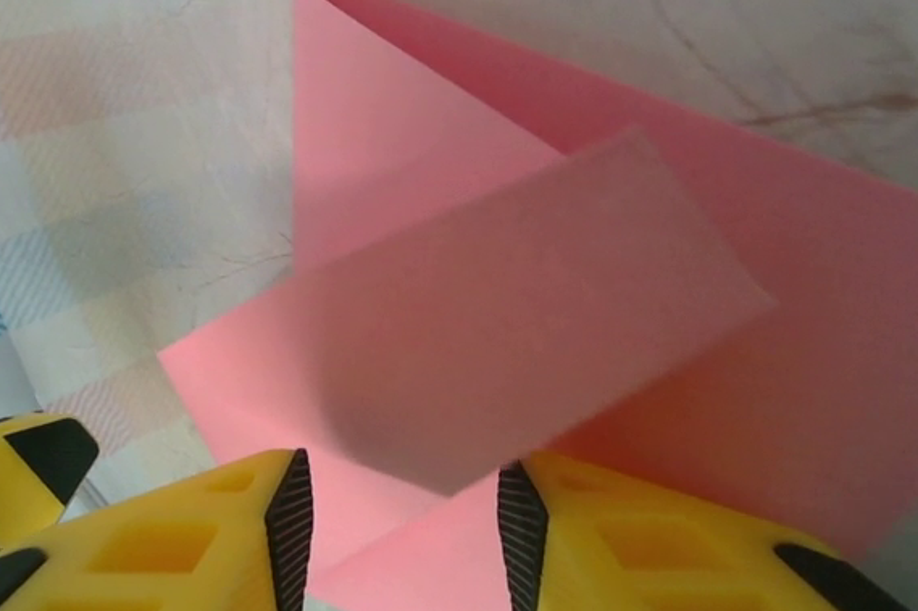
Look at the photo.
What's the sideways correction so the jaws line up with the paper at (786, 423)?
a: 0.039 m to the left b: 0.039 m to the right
b: 0.039 m to the right
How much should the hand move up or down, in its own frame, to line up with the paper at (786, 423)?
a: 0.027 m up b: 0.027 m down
a: 0.027 m up
